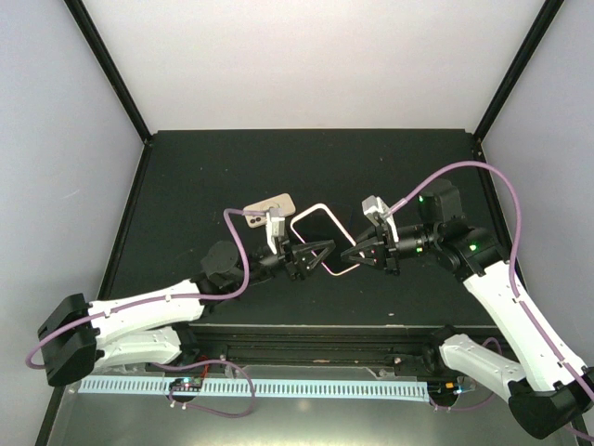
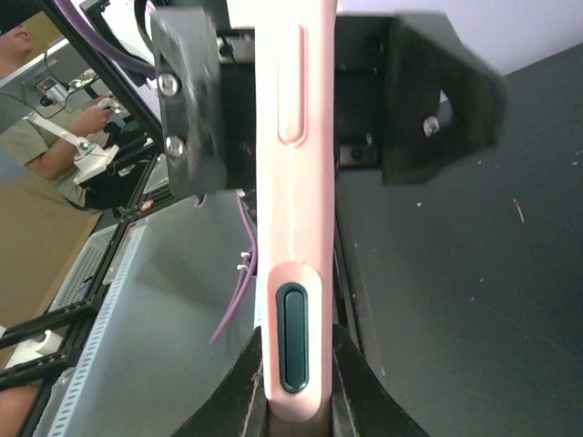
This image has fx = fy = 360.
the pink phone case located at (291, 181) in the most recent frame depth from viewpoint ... 6.6 centimetres
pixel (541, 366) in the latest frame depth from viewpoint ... 33.2 centimetres
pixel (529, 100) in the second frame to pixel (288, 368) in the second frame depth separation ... 51.2 centimetres
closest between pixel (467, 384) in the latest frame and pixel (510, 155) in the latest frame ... pixel (467, 384) in the latest frame
